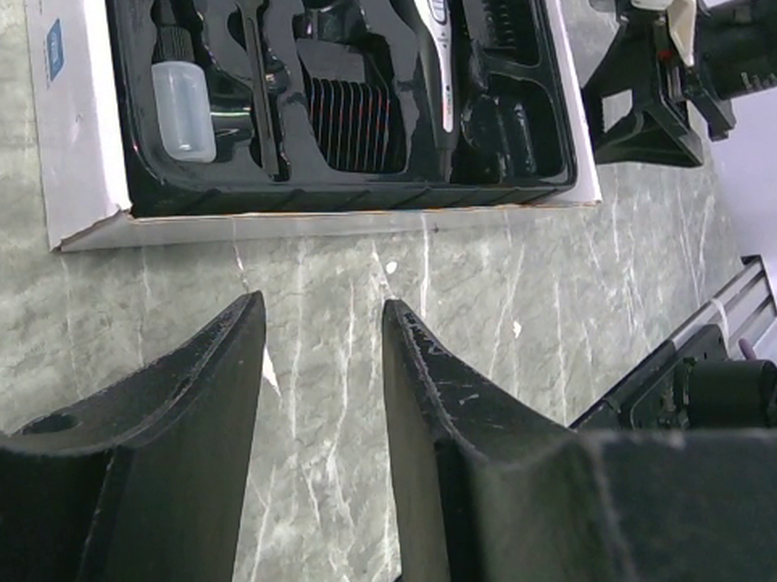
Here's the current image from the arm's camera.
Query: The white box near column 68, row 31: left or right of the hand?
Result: left
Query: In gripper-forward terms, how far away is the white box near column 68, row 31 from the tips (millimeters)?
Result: 81 mm
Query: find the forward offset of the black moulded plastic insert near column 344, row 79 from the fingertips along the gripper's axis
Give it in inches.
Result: 5 in
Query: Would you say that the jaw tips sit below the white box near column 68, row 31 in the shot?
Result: yes
